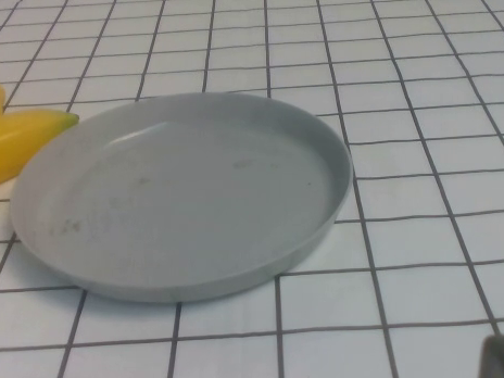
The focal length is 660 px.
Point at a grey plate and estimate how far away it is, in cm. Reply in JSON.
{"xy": [187, 189], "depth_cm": 39.4}
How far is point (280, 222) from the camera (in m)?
0.36
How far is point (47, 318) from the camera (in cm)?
32.1
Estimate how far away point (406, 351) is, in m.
0.29
